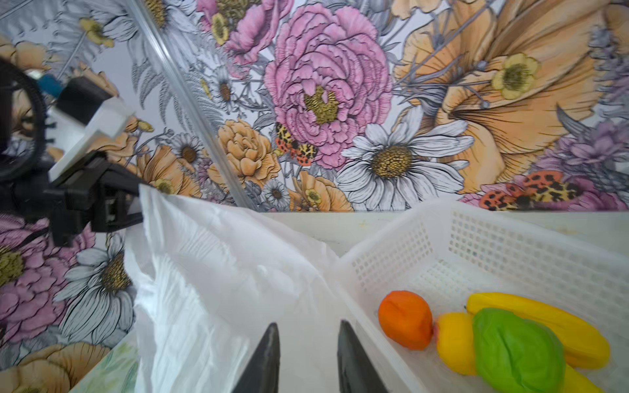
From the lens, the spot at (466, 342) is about 0.260 m away.
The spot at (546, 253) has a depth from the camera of 0.284 m.
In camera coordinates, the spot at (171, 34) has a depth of 0.680 m.
